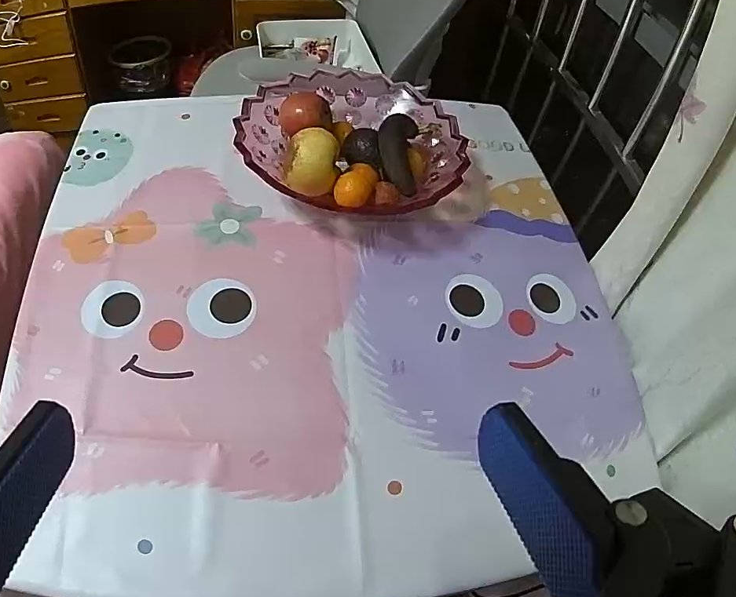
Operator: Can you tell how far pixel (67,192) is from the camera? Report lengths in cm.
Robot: Roughly 51.2 centimeters.
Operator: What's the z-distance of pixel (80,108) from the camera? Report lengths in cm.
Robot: Roughly 130.7 centimeters.
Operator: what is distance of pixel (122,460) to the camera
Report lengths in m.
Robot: Roughly 0.364 meters.
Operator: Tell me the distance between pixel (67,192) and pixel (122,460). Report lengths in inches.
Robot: Roughly 14.0 inches.
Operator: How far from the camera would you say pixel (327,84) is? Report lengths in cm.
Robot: Roughly 61.4 centimeters.
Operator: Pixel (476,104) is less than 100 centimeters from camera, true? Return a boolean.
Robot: True
